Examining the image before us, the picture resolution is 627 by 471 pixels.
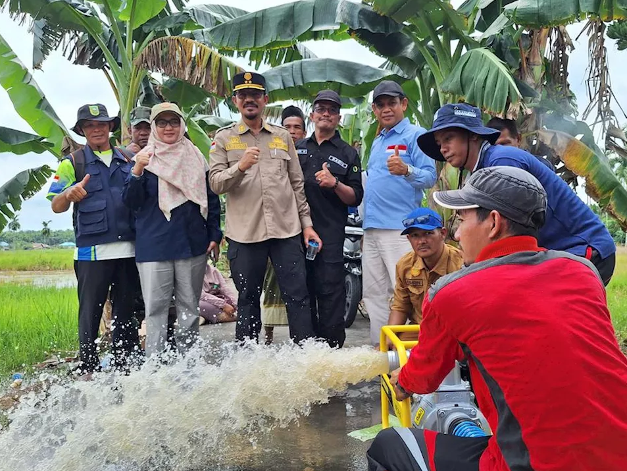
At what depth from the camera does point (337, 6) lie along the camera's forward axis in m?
6.79

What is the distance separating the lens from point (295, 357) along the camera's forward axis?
10.7 ft

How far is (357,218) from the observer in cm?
669

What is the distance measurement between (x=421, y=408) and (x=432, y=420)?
0.09 meters

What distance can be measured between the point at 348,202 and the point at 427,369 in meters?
2.54

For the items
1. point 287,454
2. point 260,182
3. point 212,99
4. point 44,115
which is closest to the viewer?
point 287,454

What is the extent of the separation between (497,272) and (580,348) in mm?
272

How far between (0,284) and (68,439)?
42.6ft

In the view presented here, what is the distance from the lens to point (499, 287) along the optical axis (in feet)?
4.87

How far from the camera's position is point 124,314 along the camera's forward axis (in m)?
4.33

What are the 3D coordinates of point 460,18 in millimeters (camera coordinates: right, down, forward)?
(1606, -2358, 6316)

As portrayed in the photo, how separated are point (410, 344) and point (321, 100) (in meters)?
2.31

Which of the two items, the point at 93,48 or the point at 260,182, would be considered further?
the point at 93,48

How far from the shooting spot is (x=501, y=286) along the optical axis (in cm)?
148

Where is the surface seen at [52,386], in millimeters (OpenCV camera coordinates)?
(-1803, 1044, 4107)

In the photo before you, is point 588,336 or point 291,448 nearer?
point 588,336

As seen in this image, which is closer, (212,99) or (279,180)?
(279,180)

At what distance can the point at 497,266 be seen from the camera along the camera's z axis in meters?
1.55

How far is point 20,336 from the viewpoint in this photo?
563 centimetres

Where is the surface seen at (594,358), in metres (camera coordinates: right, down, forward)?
(0.69, 0.30, 1.41)

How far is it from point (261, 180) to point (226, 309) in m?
3.30

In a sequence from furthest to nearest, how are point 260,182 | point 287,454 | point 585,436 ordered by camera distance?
point 260,182 → point 287,454 → point 585,436

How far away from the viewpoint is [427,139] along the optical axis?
291 centimetres
